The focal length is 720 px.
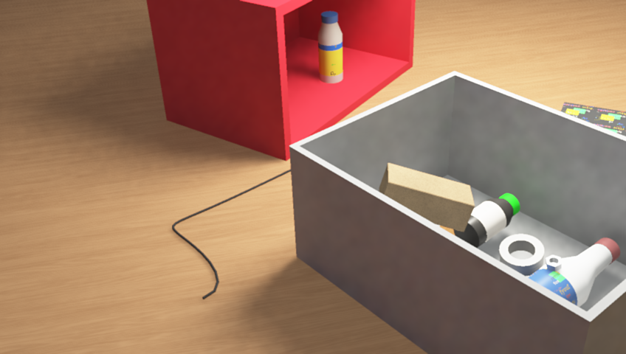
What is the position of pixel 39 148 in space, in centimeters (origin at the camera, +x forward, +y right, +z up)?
(121.7, -46.4, 4.8)

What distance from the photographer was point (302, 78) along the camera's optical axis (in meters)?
1.38

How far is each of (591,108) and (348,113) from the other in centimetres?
41.1

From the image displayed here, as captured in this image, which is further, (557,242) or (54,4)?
(54,4)

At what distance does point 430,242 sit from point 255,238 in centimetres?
33.1

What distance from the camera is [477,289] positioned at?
2.261 ft

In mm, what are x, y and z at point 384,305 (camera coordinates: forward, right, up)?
(827, 83, -149)

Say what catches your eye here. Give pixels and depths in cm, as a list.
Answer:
- bottle (330, 49): 131.4 cm
- box (429, 196): 85.7 cm

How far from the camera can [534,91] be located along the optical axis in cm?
132.5

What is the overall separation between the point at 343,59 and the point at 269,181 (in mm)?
440

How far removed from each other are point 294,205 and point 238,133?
1.057 ft

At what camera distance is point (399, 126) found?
96.9cm

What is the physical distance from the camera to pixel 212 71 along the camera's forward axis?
115.4 centimetres

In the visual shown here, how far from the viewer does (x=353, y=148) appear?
3.032 ft

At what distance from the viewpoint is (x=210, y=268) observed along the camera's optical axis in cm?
93.5

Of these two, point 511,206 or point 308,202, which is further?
point 511,206

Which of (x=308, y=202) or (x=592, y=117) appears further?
(x=592, y=117)

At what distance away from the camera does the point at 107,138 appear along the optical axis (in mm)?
1239
